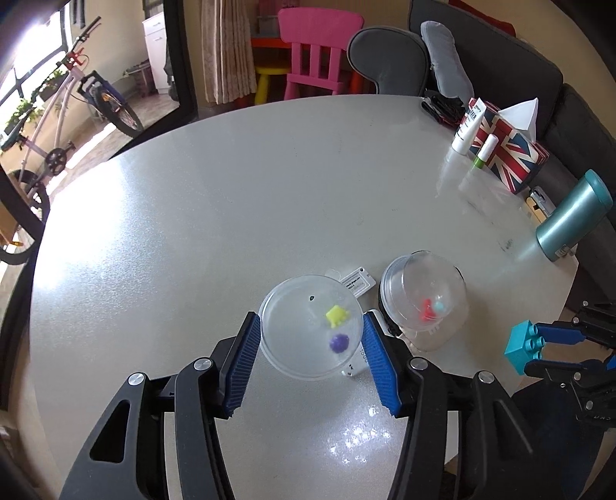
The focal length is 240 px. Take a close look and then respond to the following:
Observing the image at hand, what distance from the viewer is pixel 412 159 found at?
291 mm

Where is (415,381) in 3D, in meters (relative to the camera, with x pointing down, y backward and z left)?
(0.042, -0.069, -0.036)

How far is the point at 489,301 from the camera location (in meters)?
0.191

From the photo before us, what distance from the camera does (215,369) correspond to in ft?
0.242

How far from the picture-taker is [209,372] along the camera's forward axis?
71 mm

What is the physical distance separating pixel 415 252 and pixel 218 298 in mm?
167

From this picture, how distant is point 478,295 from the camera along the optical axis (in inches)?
7.65

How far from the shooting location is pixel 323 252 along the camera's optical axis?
207 mm

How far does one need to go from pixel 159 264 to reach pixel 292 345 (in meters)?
0.159

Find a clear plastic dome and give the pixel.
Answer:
(310, 327)

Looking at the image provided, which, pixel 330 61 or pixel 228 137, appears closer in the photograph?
pixel 228 137

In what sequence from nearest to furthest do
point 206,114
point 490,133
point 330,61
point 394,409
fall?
point 394,409 → point 490,133 → point 330,61 → point 206,114

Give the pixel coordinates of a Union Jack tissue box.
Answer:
[508, 149]

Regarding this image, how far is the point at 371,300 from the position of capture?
0.187m

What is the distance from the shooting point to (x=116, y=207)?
8.74 inches

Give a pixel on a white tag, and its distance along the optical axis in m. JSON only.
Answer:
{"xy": [357, 284], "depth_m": 0.184}

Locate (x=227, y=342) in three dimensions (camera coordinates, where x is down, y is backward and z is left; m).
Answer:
(0.034, -0.089, 0.034)

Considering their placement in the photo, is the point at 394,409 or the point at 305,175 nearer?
the point at 394,409

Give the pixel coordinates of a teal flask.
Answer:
(573,217)

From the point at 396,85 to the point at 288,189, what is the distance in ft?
1.835

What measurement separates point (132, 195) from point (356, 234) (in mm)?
278

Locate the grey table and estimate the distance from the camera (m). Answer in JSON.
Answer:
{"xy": [231, 200], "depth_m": 0.231}
